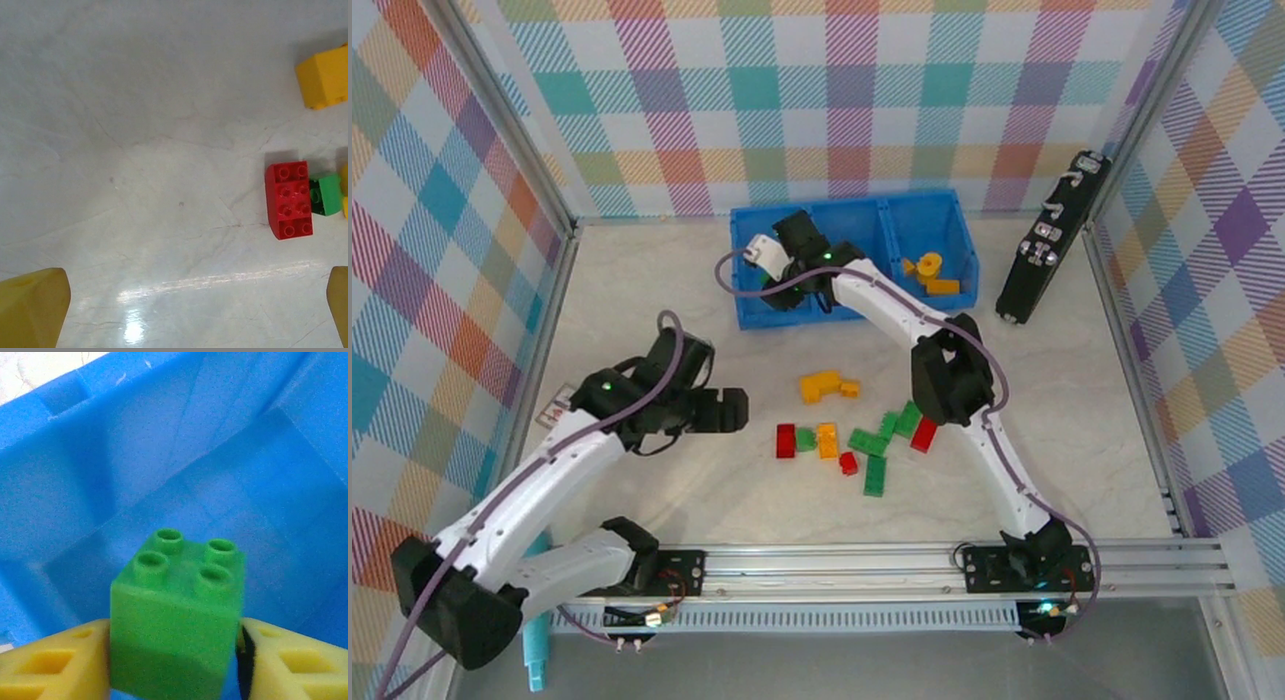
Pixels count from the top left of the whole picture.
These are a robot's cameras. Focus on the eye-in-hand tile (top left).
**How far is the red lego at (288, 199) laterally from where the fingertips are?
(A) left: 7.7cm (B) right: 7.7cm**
B

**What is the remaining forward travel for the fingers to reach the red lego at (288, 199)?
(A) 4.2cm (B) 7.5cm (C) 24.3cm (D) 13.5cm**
D

